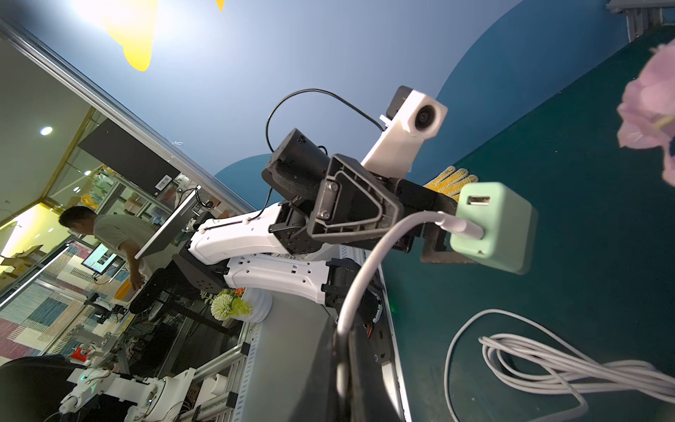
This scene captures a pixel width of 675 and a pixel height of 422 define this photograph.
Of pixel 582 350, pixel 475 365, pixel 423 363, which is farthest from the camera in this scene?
pixel 423 363

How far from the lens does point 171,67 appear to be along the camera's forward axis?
0.547 metres

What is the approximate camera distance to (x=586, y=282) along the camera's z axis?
323mm

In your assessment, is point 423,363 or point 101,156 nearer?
point 423,363

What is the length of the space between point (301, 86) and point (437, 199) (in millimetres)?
468

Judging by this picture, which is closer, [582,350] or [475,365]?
[582,350]

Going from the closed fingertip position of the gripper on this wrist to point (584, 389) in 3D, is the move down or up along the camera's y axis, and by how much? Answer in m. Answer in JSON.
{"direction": "down", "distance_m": 0.155}

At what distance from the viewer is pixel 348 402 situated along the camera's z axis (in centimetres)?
6.8

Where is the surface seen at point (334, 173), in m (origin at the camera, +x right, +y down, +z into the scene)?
(-0.003, -0.018, 0.185)

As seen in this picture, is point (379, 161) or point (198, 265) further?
point (198, 265)

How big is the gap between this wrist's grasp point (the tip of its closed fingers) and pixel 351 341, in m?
0.012

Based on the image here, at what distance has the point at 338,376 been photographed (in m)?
0.074

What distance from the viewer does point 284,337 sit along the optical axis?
0.667 m

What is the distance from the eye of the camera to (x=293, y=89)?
577 mm

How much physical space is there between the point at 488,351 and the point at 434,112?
34.6 cm

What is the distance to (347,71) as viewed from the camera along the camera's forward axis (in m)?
0.559

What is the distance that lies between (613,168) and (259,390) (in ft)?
2.805

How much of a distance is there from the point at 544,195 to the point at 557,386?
282mm

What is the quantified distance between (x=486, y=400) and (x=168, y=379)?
95.8 cm

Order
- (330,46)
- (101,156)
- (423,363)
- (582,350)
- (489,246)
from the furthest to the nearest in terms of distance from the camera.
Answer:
1. (101,156)
2. (330,46)
3. (423,363)
4. (582,350)
5. (489,246)

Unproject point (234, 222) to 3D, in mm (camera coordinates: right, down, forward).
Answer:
(-184, 42, 420)

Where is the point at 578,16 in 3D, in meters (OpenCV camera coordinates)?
(0.489, -0.342, 0.480)

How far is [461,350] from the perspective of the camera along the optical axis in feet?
1.221

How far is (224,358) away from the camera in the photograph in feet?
2.510

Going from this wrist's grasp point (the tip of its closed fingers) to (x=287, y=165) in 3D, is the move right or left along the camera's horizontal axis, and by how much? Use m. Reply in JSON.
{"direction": "left", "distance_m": 0.060}

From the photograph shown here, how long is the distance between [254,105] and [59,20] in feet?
1.336

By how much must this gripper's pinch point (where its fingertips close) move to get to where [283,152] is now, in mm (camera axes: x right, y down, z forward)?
(-62, -95, 157)
